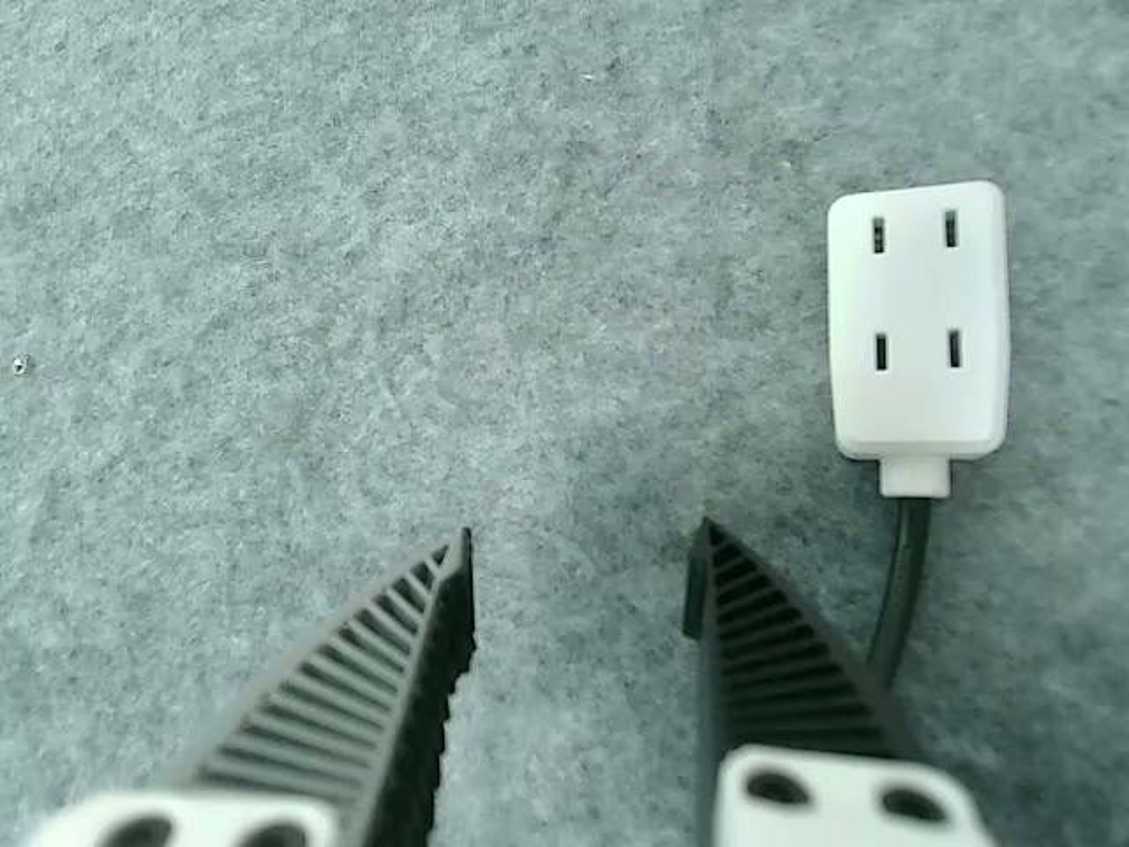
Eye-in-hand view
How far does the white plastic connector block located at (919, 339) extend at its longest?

about 5.5 cm

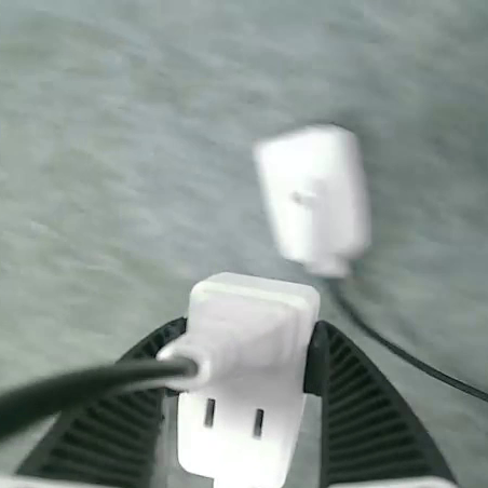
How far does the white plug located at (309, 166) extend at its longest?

about 6.4 cm

